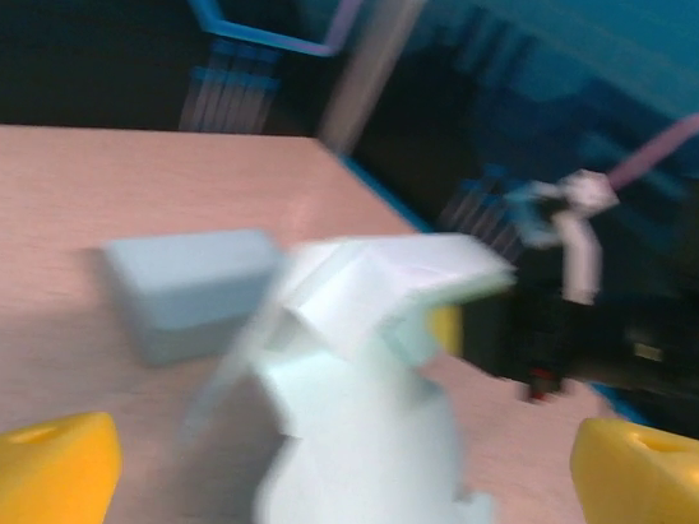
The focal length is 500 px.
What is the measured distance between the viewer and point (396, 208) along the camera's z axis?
0.812 meters

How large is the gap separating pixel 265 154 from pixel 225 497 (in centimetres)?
51.7

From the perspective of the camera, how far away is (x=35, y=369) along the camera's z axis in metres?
0.326

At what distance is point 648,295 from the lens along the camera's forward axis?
0.292 m

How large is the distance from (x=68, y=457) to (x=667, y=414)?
0.706 meters

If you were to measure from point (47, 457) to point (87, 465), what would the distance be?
12 mm

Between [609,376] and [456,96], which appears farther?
[456,96]

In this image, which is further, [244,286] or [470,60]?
[470,60]

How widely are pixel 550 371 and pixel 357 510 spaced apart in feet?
0.445

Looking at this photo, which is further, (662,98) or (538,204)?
(662,98)

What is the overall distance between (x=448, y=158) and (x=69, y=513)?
0.737 m

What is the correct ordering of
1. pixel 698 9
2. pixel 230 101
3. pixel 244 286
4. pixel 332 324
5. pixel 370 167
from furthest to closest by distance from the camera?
pixel 370 167 → pixel 230 101 → pixel 698 9 → pixel 244 286 → pixel 332 324

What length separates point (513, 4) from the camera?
664mm

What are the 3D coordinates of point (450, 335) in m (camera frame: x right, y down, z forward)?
(0.071, 0.051, 0.348)

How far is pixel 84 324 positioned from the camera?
0.371m

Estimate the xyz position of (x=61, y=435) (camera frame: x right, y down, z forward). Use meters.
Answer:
(-0.046, 0.028, 0.078)

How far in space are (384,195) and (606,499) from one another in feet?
2.502

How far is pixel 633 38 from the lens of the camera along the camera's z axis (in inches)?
22.97

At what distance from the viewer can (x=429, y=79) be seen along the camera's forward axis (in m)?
0.759

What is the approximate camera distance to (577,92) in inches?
24.82

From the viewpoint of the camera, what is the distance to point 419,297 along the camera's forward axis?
0.225 metres

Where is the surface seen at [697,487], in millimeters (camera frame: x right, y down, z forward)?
(46, 30, 66)

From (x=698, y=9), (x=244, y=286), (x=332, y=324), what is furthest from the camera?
(x=698, y=9)
